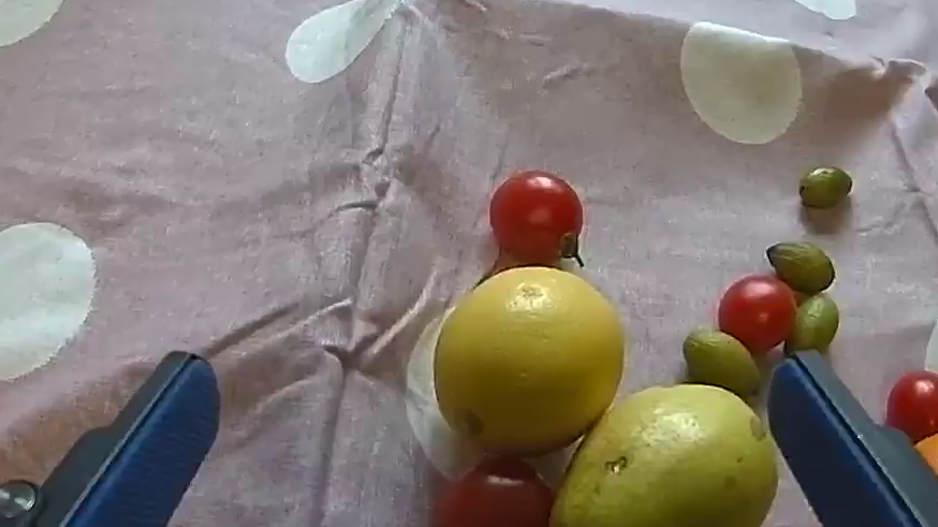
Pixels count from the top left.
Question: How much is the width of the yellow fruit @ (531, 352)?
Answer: Side to side, the width of the yellow fruit @ (531, 352) is about 5.0 centimetres.

